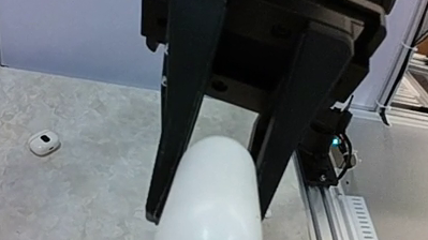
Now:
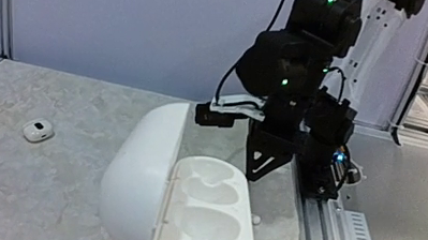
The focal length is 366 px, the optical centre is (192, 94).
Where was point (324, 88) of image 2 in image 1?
hidden
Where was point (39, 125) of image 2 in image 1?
[45, 138]
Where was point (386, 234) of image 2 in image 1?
[385, 215]
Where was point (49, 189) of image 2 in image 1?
[67, 203]
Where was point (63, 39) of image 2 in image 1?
[53, 40]
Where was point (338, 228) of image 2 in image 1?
[342, 214]
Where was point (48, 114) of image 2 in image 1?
[50, 123]
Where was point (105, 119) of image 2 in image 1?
[108, 123]
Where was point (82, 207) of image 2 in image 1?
[102, 218]
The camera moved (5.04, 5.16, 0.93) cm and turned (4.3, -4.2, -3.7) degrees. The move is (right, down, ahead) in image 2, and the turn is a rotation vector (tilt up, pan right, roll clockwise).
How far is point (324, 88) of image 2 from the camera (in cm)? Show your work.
Same point in image 1: hidden, so can't triangulate
Depth by eye: about 59.4 cm
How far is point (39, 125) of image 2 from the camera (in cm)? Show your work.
Same point in image 1: (45, 138)
Lens distortion: too large to triangulate
Depth by eye: about 60.8 cm
